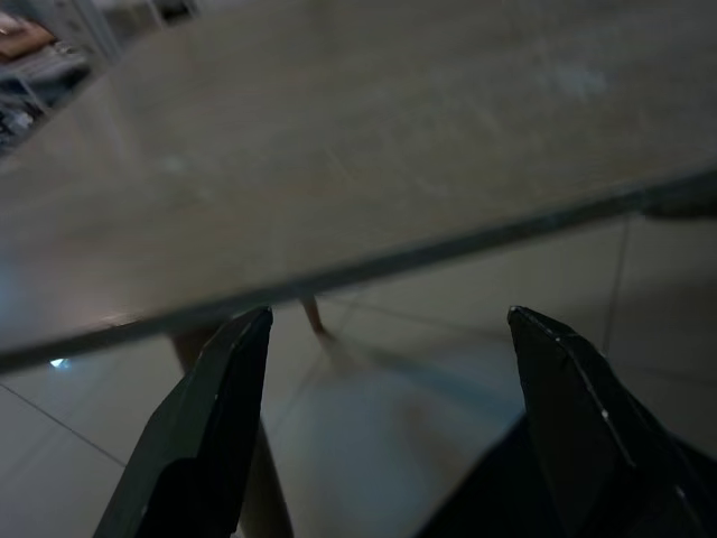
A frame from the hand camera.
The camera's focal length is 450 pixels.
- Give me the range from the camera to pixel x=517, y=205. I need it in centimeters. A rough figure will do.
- Approximately 14 cm.
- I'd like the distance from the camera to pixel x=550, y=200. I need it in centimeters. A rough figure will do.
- Approximately 14 cm.
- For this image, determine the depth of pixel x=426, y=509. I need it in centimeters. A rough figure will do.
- Approximately 79 cm.
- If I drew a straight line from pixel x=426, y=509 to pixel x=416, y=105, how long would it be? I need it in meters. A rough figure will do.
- Approximately 0.76 m.
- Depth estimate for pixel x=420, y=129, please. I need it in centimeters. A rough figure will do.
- Approximately 20 cm.
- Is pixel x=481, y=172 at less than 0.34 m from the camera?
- Yes.
